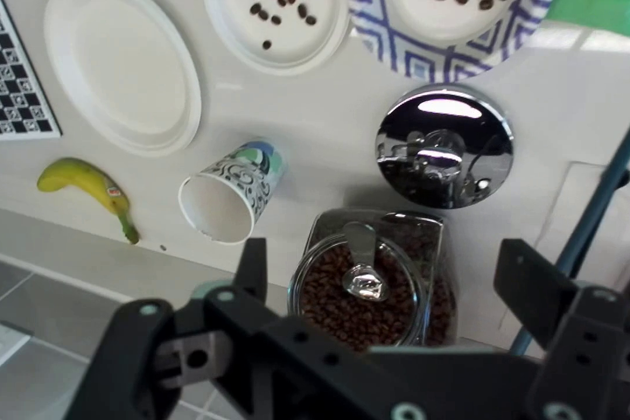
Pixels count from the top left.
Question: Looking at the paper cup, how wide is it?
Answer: 70 mm

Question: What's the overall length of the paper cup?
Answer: 118 mm

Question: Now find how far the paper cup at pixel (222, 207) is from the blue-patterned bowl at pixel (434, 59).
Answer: 254 mm

